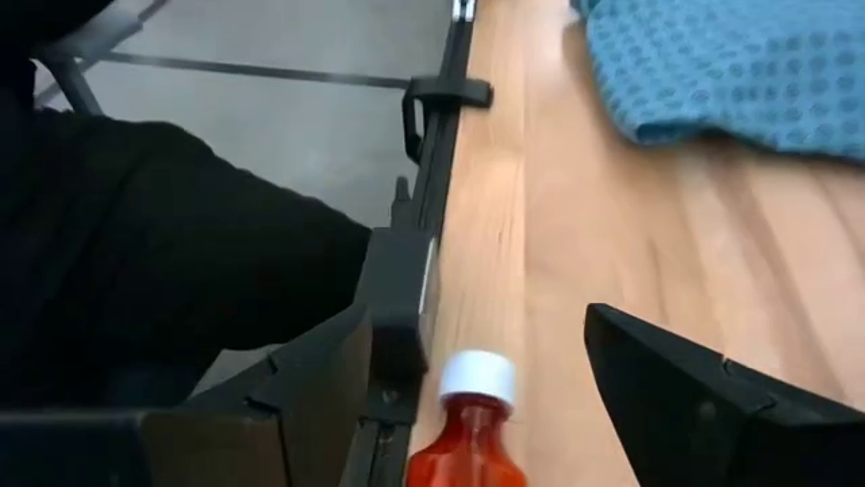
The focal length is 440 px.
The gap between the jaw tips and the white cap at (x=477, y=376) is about 62 mm.
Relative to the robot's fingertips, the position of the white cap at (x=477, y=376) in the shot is lower.
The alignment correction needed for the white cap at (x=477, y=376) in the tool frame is 5 mm right and 47 mm down.
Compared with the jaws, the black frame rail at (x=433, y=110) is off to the left.
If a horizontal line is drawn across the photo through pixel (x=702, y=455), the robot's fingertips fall above it.
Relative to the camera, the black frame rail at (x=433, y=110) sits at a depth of 302 mm.
